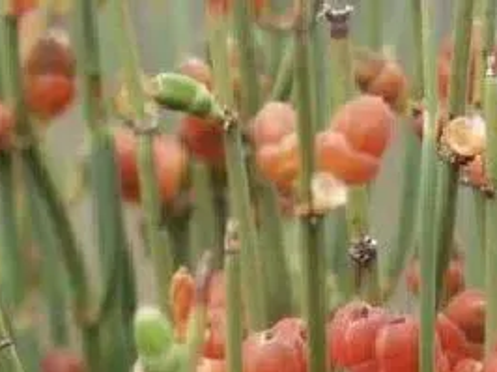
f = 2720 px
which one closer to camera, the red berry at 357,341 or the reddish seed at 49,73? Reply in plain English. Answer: The red berry is the nearer one.
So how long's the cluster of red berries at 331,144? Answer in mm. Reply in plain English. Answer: I'd put the cluster of red berries at 331,144 at 12 mm.
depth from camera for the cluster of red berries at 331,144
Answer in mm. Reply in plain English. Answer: Somewhere near 228 mm.
